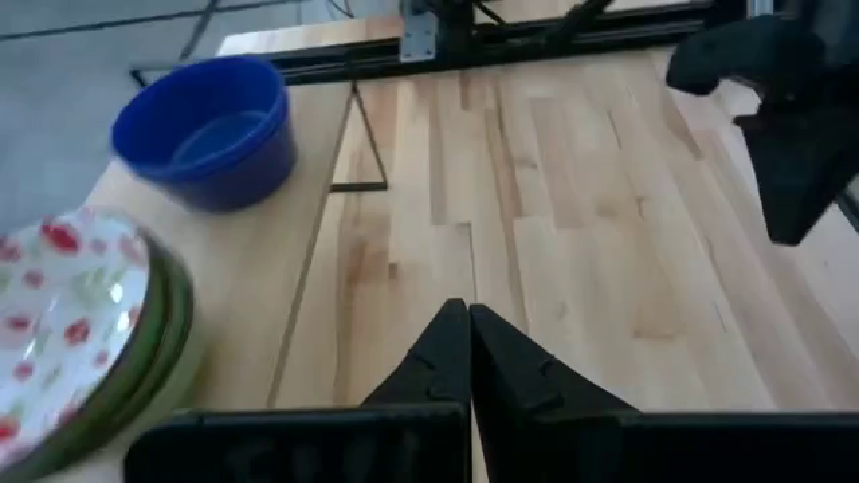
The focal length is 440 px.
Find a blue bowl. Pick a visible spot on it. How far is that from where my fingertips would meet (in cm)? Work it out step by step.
Where the fingertips would meet: pixel (473, 322), depth ≈ 11.0 cm
Blue bowl: pixel (204, 141), depth ≈ 33.8 cm
Forward = object depth − fingertip depth = 33.8 − 11.0 = 22.8 cm
Right of the fingertips ≈ -18.9 cm
Down from the fingertips ≈ -10.1 cm
Total distance = √(forward² + right² + down²) = √(22.8² + (-18.9)² + (-10.1)²) = 31.3 cm
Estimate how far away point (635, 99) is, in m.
0.539
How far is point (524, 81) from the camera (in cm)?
58.5
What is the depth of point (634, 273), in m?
0.410
